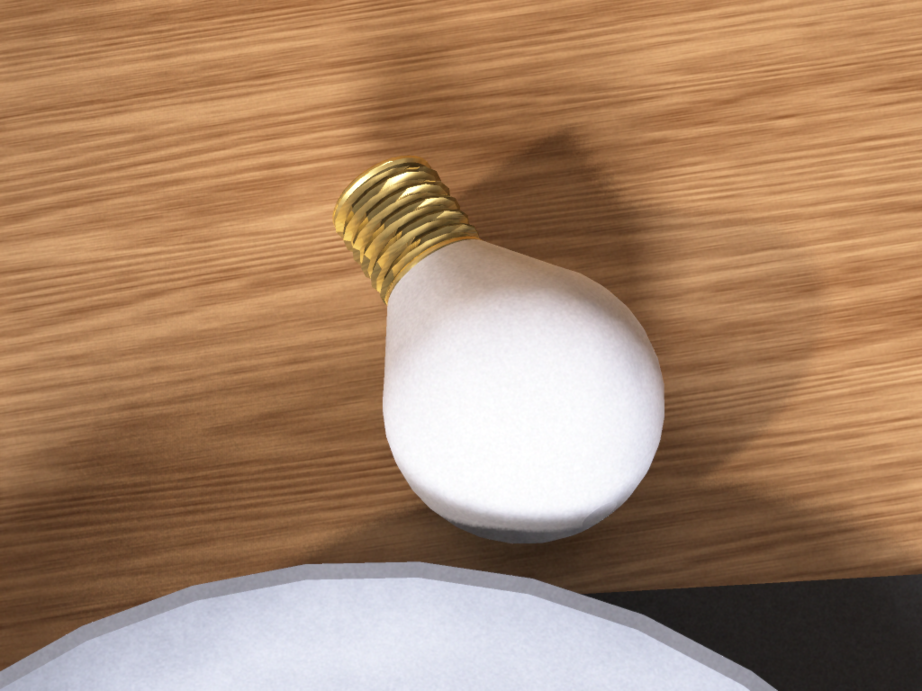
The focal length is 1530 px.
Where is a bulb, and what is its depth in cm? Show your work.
Pixel: (499, 367)
Edge pixels: (399, 466), (544, 262)
Apparent size = √((544 − 399)² + (466 − 262)²) = 250 px
True size ≈ 5.0 cm
Distance from the camera = focal length × true size ÷ apparent size = 1530 × 5.0 ÷ 250 = 30.6 cm
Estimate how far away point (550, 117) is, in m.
0.38
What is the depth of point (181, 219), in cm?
37.0
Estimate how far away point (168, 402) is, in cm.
34.8
